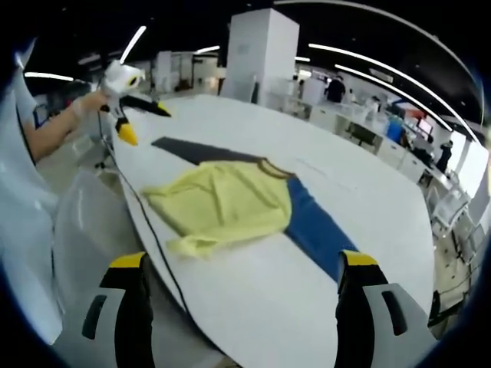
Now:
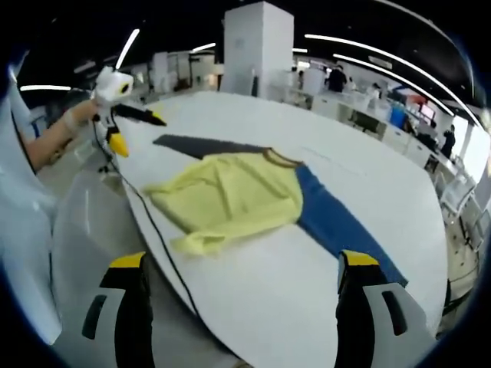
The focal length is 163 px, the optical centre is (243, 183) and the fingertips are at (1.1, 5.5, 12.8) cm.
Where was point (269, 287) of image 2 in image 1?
[256, 291]
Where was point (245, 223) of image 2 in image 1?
[236, 230]
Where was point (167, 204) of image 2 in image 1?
[163, 206]
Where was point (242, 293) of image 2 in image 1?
[231, 295]
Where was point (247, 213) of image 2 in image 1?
[238, 220]
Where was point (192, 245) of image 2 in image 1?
[186, 247]
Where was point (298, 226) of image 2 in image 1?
[286, 235]
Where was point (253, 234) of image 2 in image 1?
[244, 240]
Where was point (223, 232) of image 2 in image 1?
[215, 237]
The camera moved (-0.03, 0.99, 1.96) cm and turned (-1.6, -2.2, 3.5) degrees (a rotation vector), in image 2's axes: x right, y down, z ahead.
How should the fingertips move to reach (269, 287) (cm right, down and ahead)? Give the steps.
Same point in image 1: (256, 291)
Lens distortion: too large to triangulate
Depth by eye ≈ 21.5 cm
Right of the camera ≈ 4.1 cm
Down from the camera ≈ 16.3 cm
From the fingertips = (right, down, depth) − fingertips = (4.1, 16.3, 21.5) − (1.1, 5.5, 12.8) = (3.0, 10.8, 8.7) cm
Between the fingers? no
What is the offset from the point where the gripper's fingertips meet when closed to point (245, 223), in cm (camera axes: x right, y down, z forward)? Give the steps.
Same point in image 1: (236, 230)
Lens distortion: small
Without the rotation = (236, 230) rotated by (1.6, 2.2, -3.5) degrees = (245, 225)
Shift in y = 225 − 223 = 2 px, too small to triangulate
Depth by eye ≈ 28.6 cm
Right of the camera = (x − centre x) × depth / focal length = (245 − 243) × 28.6 / 163 = 0.4 cm
Down from the camera = (y − centre y) × depth / focal length = (223 − 183) × 28.6 / 163 = 7.0 cm
From the fingertips = (right, down, depth) − fingertips = (0.4, 7.0, 28.6) − (1.1, 5.5, 12.8) = (-0.7, 1.5, 15.8) cm
Between the fingers? no
